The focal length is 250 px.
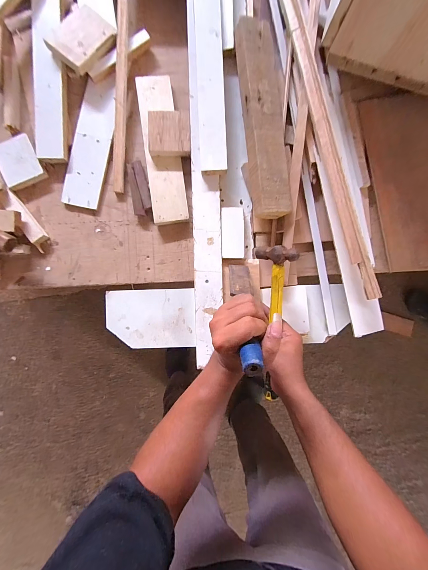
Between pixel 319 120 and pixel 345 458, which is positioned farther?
pixel 319 120

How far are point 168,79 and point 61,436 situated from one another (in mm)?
1462

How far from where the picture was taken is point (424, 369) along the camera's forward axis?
3.969ft

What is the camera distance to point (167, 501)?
1.028 feet

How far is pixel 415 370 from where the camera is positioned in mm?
1212

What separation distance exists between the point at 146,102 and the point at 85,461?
4.776 feet

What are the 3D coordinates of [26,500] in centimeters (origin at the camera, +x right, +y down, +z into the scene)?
(-87.9, 101.5, 115.7)

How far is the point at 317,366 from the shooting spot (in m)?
1.231

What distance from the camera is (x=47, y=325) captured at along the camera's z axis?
1192 mm

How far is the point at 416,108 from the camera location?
18.49 inches

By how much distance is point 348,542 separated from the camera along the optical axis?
0.308 meters

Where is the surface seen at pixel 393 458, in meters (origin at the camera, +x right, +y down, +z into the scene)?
(0.884, 0.856, 1.215)

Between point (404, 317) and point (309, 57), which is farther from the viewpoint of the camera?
point (404, 317)

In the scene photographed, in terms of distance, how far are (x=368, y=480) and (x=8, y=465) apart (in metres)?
1.534

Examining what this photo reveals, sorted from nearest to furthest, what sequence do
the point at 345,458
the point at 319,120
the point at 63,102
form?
1. the point at 345,458
2. the point at 319,120
3. the point at 63,102

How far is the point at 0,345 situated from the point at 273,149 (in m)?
1.452

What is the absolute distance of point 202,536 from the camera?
1.654 ft

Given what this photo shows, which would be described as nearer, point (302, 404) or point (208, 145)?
point (302, 404)

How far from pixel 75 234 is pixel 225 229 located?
309mm

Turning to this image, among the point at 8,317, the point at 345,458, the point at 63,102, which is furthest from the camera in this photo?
the point at 8,317

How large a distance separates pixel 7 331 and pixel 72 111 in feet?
3.730

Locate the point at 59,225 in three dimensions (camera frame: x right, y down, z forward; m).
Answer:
(-0.320, -0.124, 0.510)

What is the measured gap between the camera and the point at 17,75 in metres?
0.502
